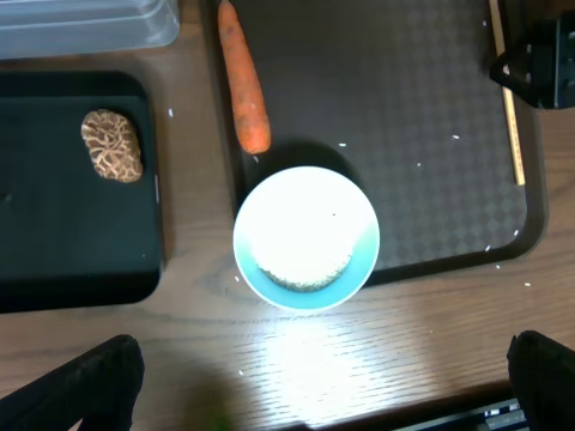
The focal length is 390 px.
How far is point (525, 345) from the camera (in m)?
0.089
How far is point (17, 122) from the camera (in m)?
0.329
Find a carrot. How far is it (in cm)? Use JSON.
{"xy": [244, 84], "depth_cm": 33.0}
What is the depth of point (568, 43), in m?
0.263
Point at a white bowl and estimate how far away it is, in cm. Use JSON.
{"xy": [306, 237], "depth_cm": 35.6}
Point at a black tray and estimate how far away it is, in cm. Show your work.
Pixel: (11, 238)
Edge pixels: (52, 72), (52, 308)
Size in the image = 308 − 72 = 236 px
Real size ≈ 20.5 cm
Depth = focal length × real size ÷ size in the image = 390 × 20.5 ÷ 236 = 33.9 cm
